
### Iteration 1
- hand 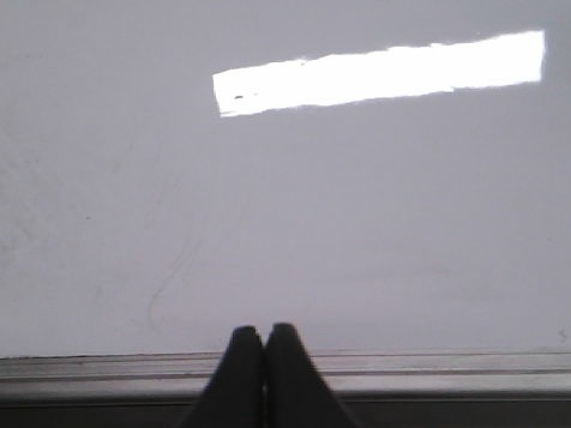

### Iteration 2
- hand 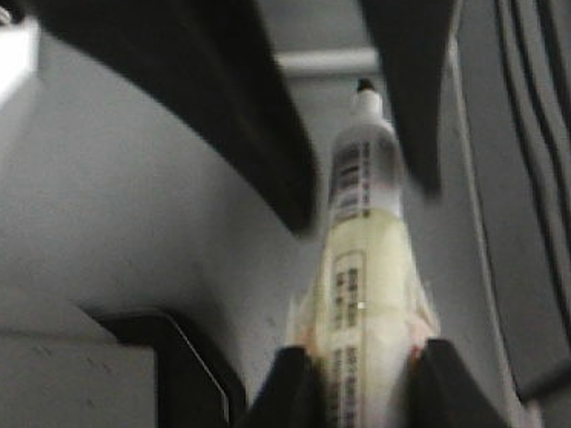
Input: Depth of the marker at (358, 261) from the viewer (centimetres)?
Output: roughly 12.2 centimeters
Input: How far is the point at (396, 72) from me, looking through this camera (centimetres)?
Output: roughly 12.3 centimeters
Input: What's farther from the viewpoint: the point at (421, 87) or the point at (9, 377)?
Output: the point at (9, 377)
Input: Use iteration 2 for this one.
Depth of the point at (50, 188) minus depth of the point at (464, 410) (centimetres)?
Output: roughly 114.1 centimeters
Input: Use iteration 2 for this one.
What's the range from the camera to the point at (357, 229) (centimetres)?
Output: roughly 12.9 centimeters
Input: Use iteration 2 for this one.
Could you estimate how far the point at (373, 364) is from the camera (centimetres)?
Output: roughly 10.5 centimeters
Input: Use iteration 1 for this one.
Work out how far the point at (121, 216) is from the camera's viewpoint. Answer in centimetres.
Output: roughly 29.5 centimeters
